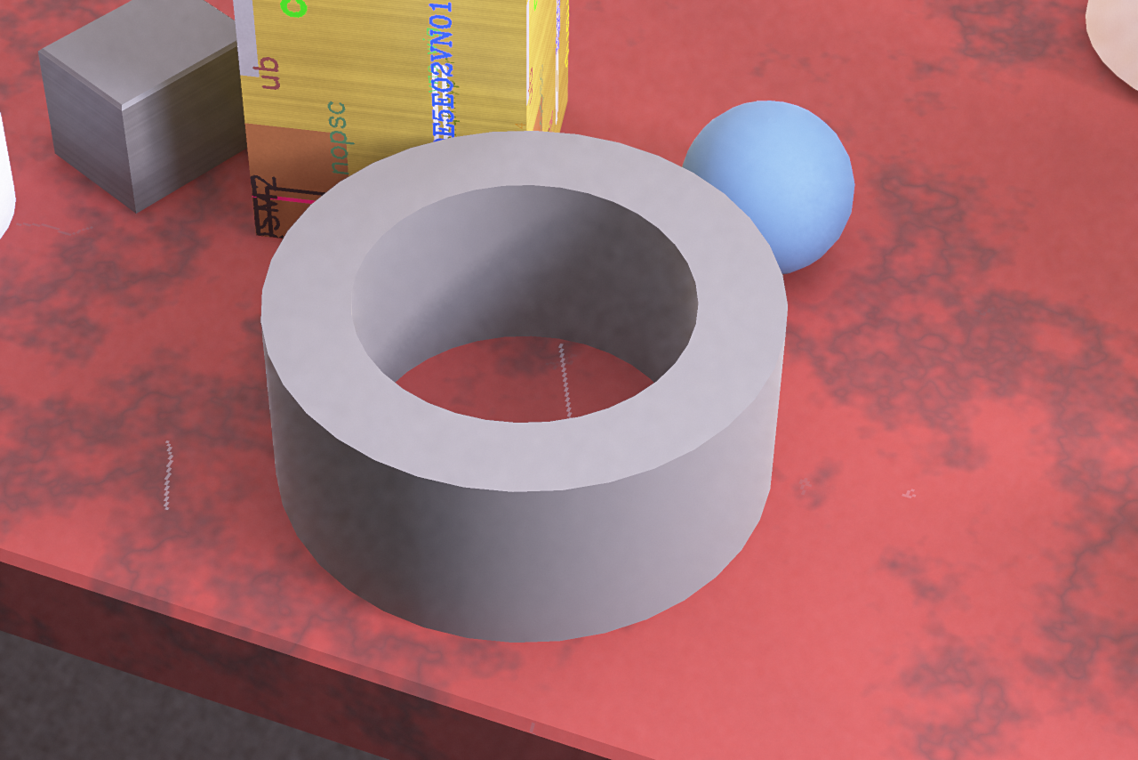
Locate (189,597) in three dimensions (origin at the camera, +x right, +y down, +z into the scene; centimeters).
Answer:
(-8.3, 4.8, 56.5)

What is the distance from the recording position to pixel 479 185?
23.25 inches

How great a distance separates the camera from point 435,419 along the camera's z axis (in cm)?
53.8

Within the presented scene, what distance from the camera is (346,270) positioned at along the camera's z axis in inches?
22.43

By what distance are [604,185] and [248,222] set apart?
0.109 m

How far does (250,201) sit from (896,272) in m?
0.165

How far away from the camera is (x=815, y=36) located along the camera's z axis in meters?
0.711

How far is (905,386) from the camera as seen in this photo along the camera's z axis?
0.614 metres

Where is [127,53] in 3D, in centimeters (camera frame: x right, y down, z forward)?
(-11.0, -8.1, 64.5)

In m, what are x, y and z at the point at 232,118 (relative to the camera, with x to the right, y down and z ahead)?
(-0.086, -0.067, 0.662)

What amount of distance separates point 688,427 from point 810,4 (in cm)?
22.1

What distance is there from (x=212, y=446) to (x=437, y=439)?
85 millimetres

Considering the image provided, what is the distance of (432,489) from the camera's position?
52.7 cm

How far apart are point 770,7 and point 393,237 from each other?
182mm

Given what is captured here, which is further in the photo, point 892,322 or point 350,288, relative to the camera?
point 892,322

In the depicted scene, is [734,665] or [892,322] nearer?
[734,665]

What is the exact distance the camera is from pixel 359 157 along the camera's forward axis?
2.050 ft

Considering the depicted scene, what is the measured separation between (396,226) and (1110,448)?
0.174 m

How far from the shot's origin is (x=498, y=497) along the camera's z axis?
525 mm

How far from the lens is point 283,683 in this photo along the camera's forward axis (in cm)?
56.5
